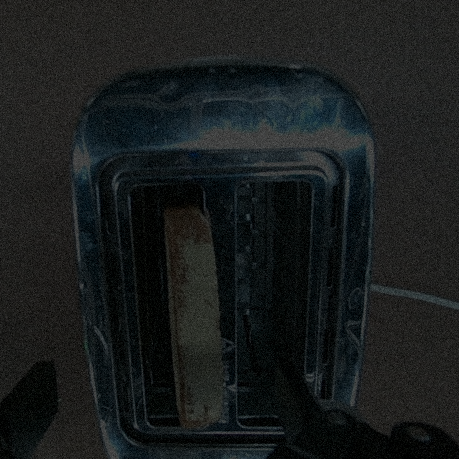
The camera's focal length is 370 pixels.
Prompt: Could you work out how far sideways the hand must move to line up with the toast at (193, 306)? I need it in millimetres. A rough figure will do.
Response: Right 12 mm

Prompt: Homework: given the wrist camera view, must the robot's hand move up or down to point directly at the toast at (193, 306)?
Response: Up

